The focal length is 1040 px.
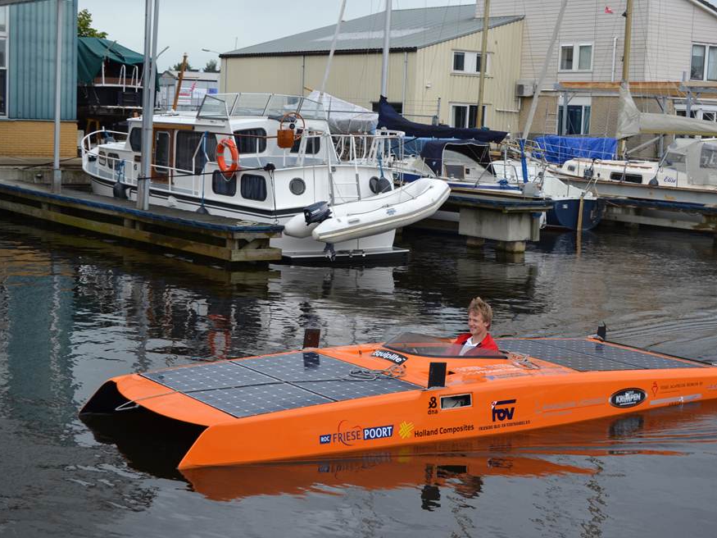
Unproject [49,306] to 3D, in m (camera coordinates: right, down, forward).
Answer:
(-4.65, 0.56, 15.60)

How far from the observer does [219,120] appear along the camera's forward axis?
22.9 meters

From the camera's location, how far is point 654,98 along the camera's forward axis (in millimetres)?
38511

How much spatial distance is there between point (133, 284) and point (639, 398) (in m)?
9.51

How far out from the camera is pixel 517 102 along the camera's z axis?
150 feet

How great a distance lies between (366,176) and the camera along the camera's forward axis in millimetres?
22644

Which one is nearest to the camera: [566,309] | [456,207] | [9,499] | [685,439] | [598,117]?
[9,499]

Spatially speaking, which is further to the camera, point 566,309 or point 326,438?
point 566,309

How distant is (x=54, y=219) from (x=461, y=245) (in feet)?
32.8

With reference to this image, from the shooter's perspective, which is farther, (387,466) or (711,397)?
(711,397)

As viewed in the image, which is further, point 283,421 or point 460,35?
point 460,35

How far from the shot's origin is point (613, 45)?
42.8 m

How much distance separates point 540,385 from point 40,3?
23749mm

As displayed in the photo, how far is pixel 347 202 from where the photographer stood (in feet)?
70.7

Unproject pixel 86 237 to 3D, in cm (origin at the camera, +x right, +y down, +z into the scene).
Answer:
(-612, -71, 2333)

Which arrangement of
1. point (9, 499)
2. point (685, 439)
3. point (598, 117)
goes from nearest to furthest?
point (9, 499), point (685, 439), point (598, 117)

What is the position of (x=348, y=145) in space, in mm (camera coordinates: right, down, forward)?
(-240, -3010, 25390)

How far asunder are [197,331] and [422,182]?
1003cm

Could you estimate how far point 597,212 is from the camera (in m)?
30.6

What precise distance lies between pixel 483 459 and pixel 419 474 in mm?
799

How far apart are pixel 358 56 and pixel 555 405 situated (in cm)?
3509

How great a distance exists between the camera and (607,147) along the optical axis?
38.2 m

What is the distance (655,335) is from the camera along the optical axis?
50.3 ft
